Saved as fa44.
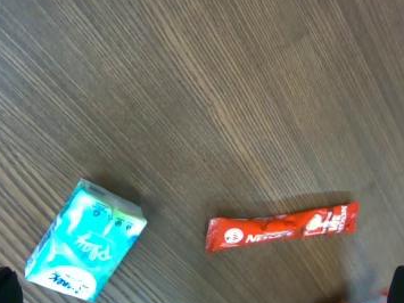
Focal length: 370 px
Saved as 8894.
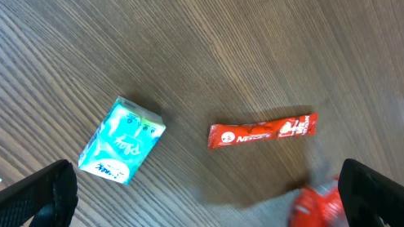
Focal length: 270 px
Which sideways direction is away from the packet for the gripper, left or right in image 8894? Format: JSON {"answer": "right"}
